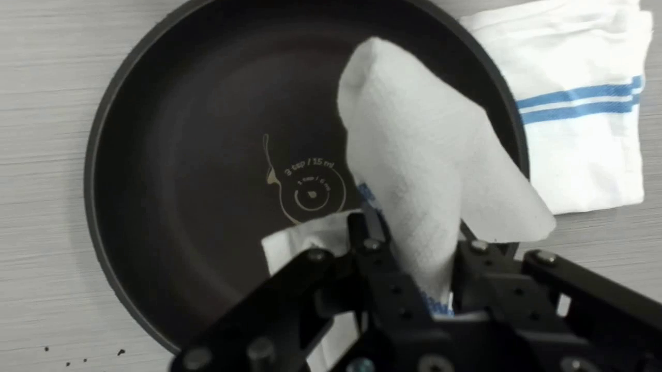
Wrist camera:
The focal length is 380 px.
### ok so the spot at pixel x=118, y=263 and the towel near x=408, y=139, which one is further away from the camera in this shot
the spot at pixel x=118, y=263

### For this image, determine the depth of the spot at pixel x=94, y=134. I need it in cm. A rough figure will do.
25 centimetres

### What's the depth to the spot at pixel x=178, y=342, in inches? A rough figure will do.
11 inches

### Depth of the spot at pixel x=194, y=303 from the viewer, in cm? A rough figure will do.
31 centimetres

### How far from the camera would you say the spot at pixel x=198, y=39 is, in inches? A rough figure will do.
10 inches

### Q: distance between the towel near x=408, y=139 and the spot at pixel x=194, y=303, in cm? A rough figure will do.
26 centimetres

